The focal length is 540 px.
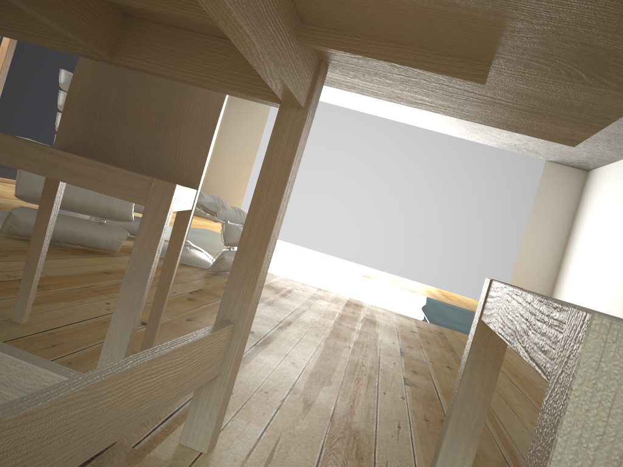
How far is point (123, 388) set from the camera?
586mm

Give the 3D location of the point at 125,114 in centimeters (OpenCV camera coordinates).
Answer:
(-44, -24, 127)

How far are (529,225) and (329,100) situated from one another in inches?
149

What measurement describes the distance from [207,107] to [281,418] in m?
0.74

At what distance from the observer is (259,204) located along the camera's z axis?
951mm

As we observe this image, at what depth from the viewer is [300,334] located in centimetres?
215

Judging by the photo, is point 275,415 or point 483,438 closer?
point 275,415

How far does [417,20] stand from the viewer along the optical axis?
2.20 ft

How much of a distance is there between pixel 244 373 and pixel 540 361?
1.18m

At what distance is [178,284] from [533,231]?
24.2 feet

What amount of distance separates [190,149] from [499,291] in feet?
2.93

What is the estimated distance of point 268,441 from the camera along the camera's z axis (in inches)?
42.2

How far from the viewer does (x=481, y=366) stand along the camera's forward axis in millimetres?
643

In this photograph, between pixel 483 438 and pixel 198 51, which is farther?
pixel 483 438

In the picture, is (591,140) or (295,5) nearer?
(295,5)

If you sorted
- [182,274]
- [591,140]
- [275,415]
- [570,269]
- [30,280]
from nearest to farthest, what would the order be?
[275,415]
[30,280]
[182,274]
[591,140]
[570,269]

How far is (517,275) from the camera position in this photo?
8554 millimetres

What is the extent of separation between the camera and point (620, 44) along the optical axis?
58cm

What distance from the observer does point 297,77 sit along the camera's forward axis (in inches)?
33.4

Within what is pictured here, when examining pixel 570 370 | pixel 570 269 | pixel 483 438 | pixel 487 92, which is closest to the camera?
pixel 570 370

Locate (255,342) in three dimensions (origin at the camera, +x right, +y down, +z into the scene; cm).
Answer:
(-19, 42, 182)

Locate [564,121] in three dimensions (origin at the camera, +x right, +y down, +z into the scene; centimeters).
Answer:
(42, -16, 89)

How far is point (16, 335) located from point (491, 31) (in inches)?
46.4
